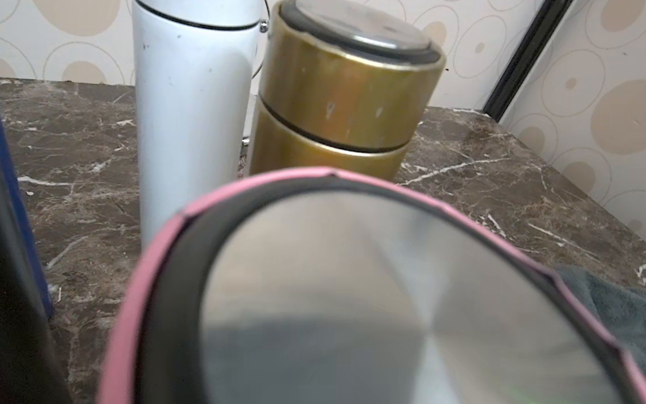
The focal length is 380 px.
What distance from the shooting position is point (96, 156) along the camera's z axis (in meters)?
0.386

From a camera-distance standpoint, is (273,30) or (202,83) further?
(202,83)

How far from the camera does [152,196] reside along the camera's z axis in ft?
0.752

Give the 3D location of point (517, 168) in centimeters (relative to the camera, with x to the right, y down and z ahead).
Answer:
(30.0, -4.6, 65.3)

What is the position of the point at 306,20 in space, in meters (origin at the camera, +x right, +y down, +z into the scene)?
(-0.006, -0.054, 0.127)

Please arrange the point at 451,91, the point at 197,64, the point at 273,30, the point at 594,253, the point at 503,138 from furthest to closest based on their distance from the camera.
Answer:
the point at 451,91, the point at 503,138, the point at 594,253, the point at 197,64, the point at 273,30

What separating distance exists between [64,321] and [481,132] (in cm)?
68.7

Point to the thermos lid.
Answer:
[415, 395]

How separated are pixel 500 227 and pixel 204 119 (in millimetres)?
421

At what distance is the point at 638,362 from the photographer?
377 mm

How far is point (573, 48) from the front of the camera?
29.58 inches

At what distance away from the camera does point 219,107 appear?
20.0cm

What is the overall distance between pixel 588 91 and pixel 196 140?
2.442ft

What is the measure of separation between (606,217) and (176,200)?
0.625 metres

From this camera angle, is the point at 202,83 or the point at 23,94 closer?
the point at 202,83

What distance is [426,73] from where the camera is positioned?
0.130 metres

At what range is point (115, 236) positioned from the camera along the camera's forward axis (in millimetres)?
314

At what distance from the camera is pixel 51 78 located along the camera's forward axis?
50.0 centimetres
